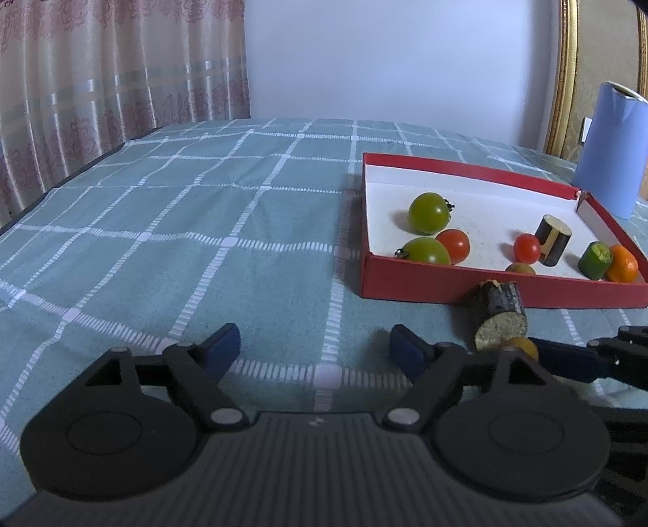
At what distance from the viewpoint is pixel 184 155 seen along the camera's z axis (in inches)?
16.54

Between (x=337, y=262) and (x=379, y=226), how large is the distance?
60mm

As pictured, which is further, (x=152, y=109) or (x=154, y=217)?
(x=152, y=109)

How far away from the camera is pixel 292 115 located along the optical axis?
117.2 centimetres

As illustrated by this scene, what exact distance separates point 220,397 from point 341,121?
62.0cm

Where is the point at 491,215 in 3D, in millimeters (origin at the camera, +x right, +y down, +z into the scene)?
(185, -42, 275)

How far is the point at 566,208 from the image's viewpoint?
294 mm

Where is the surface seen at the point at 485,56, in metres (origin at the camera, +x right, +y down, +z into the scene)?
(0.588, -0.685, 0.743)

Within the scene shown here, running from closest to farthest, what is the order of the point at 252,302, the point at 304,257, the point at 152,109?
the point at 252,302 < the point at 304,257 < the point at 152,109

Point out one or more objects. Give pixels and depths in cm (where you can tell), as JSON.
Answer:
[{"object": "small yellow-green fruit", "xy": [523, 348]}, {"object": "red tray", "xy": [466, 289], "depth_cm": 16.7}, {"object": "blue paper roll", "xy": [612, 149]}]

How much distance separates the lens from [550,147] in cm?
72.8

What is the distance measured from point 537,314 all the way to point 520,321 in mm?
59

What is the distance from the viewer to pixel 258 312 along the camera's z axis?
0.177 metres

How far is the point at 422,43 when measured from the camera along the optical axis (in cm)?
81.7

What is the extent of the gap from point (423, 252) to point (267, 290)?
0.329ft

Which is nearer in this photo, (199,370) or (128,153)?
(199,370)

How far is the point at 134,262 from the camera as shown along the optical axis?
0.696ft

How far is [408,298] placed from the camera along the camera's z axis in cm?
18.0
